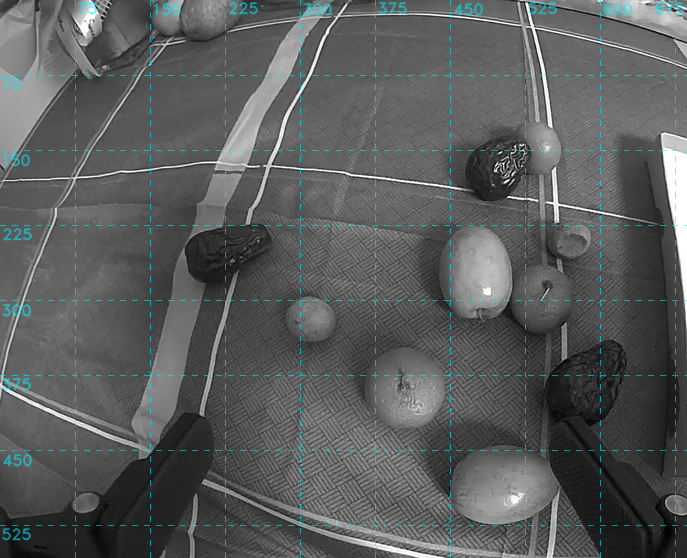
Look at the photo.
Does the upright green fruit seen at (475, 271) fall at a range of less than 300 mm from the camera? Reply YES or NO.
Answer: YES.
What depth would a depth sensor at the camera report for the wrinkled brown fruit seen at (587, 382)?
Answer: 160 mm.
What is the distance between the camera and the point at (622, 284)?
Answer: 201 mm.
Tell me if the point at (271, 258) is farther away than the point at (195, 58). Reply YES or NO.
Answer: NO.
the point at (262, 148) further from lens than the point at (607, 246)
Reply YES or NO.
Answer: YES.
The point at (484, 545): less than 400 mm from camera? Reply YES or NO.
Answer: YES.
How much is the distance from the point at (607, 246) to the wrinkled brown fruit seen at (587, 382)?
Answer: 102 mm.
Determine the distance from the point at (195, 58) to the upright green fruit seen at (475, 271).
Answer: 392 mm.
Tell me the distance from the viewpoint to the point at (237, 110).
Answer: 321 mm.
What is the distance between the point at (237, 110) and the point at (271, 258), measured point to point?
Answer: 157 mm.
